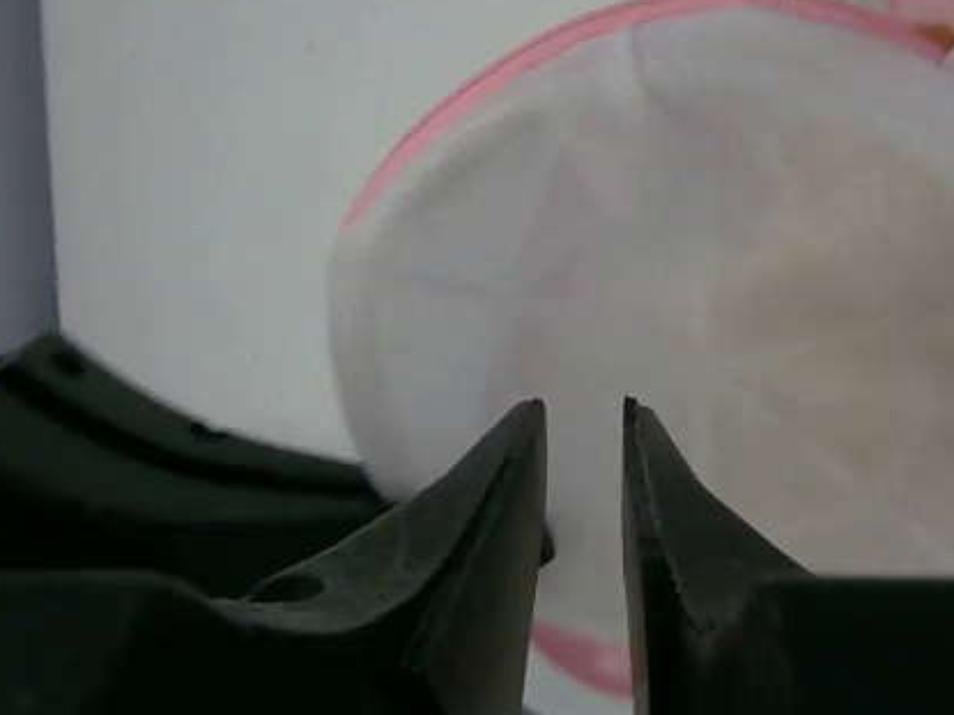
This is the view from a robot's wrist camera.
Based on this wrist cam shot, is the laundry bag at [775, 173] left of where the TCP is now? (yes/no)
No
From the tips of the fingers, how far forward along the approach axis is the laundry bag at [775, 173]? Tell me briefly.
The approach-axis offset between the TCP and the laundry bag at [775, 173] is 4.5 centimeters.
